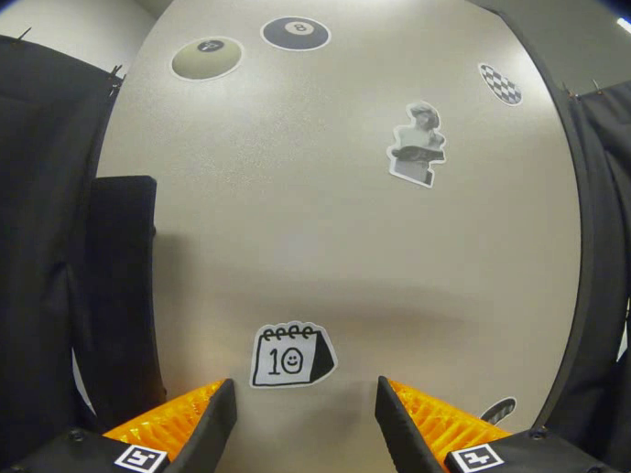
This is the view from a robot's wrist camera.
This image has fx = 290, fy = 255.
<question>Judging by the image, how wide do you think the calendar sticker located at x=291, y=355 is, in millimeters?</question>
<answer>43</answer>
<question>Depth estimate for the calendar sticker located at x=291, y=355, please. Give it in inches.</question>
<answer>5.7</answer>
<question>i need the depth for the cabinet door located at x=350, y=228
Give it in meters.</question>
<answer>0.147</answer>
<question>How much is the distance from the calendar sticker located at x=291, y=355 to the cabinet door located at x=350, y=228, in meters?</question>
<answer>0.081</answer>
